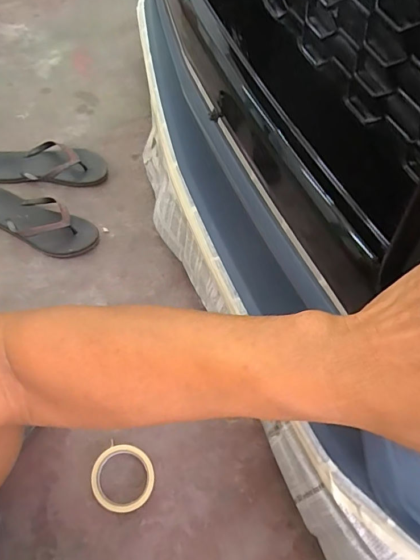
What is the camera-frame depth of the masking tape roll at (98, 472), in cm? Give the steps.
Opposite edges: (122, 444), (122, 514)
True size across the view ~ 11.2 cm
Size in the image = 514 - 444 = 70 px
Focal length ~ 410 px
Distance from the camera = focal length * true size / size in the image = 410 * 11.2 / 70 = 65.6 cm
